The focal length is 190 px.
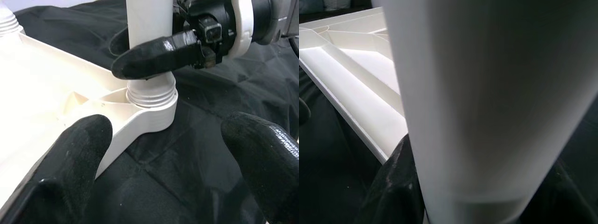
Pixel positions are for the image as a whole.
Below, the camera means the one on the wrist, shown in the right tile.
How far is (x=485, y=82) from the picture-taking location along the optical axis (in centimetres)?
4.6

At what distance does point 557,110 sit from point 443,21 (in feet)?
0.124

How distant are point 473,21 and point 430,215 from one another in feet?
0.202

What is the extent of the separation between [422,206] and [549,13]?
65 mm

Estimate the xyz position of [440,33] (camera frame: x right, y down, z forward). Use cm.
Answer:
(-0.2, -1.8, 4.4)

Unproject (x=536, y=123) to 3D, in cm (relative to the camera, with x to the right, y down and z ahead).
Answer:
(2.5, 0.4, 5.2)

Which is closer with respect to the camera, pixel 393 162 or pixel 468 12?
pixel 468 12

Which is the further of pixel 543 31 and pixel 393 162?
pixel 393 162

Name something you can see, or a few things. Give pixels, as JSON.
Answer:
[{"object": "ribbed tabletop underside", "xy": [355, 79]}, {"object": "white table leg", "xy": [486, 103]}]

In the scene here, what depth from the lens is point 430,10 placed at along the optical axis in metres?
0.042

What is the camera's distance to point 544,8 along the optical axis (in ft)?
0.123

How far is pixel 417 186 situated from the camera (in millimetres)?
61

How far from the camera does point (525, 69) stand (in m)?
0.044

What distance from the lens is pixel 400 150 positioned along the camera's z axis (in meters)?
0.066

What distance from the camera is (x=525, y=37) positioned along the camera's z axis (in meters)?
0.041

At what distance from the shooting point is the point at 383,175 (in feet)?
0.197

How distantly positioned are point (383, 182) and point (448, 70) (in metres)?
0.040
